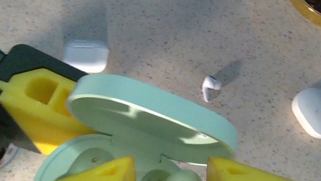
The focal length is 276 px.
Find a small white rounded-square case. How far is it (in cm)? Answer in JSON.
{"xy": [85, 55], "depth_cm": 35.5}
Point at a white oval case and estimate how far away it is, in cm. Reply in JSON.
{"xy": [317, 112], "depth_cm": 30.6}
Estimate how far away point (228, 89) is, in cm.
34.9
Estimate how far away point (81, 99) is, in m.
0.08
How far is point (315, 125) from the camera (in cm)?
30.2
